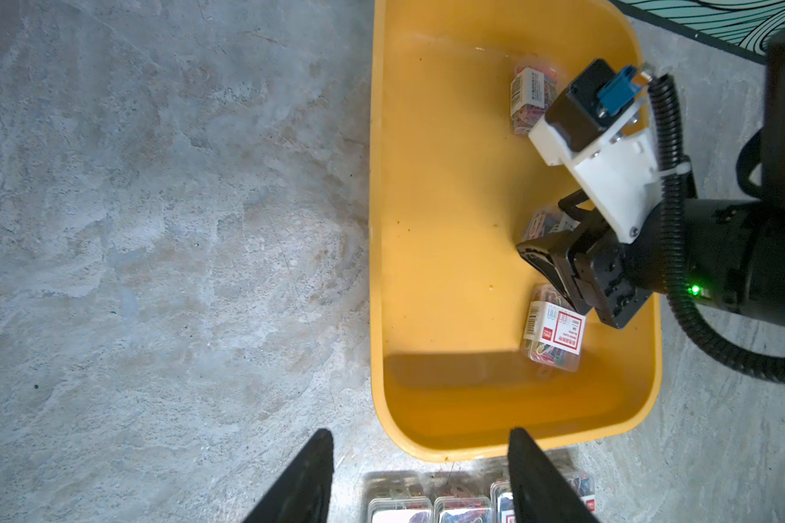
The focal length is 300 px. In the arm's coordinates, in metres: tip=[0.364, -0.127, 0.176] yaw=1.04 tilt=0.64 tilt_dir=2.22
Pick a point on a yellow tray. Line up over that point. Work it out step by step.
Yellow tray: at (462, 181)
Going straight down, the gripper lands at: (378, 376)
Error right in the image ~ 0.088 m
Error up in the image ~ 0.152 m
Image right, in the arm's axes = (cos(yaw), sin(yaw)) = (cos(1.04), sin(1.04)) = (0.506, 0.862)
Image up, in the arm's axes = (-sin(yaw), cos(yaw)) = (-0.862, 0.506)
Move = error right * image right + error up * image up = 0.088 * (0.506, 0.862) + 0.152 * (-0.862, 0.506) = (-0.086, 0.153) m
Goal = tip + move = (0.364, -0.127) + (-0.086, 0.153) = (0.278, 0.026) m
Distance to move = sqrt((-0.086)**2 + 0.153**2) = 0.176 m
Lined up already (within 0.02 m)? 0.176 >= 0.02, so no
